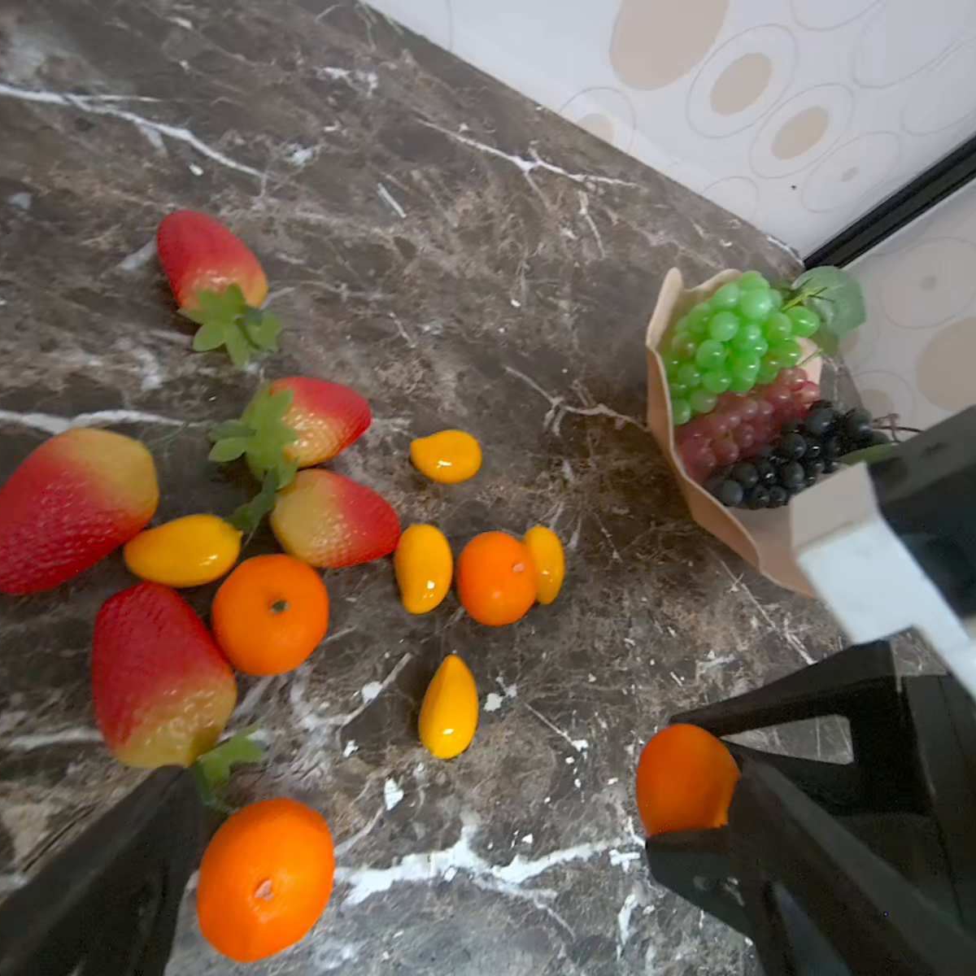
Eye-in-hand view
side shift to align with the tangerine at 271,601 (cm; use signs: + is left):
7
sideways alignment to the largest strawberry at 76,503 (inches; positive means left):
5
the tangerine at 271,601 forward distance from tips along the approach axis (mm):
103
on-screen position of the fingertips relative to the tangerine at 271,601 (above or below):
below
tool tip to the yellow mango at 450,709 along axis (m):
0.11
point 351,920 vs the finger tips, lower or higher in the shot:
lower
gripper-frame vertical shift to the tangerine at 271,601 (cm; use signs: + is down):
4
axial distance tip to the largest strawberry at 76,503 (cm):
10
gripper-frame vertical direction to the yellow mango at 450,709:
down
